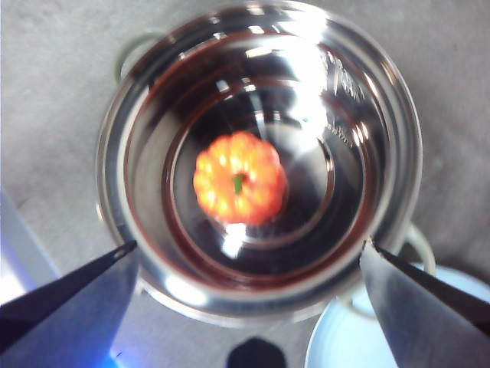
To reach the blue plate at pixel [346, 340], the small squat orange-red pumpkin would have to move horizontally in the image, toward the right.
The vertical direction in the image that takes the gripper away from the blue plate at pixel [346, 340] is up.
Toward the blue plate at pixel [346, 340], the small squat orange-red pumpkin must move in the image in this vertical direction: down.
